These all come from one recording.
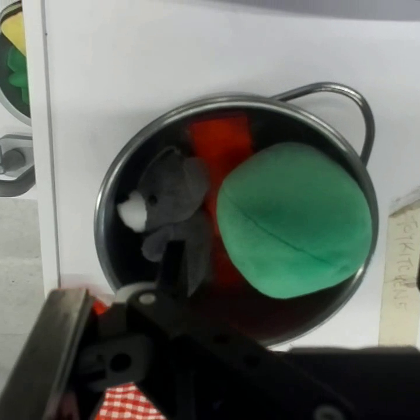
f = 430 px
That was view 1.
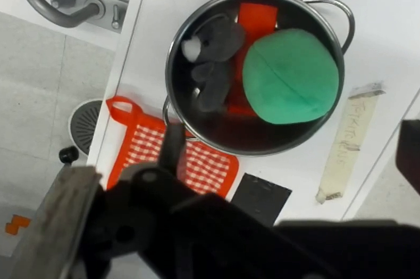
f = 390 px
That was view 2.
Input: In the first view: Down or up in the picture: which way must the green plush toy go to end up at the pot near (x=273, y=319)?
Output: down
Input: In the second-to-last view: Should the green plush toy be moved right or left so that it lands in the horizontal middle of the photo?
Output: left
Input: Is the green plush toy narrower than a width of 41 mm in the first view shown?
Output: nope
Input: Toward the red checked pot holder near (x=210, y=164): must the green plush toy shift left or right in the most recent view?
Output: left
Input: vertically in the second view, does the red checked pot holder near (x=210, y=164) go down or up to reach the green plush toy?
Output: up
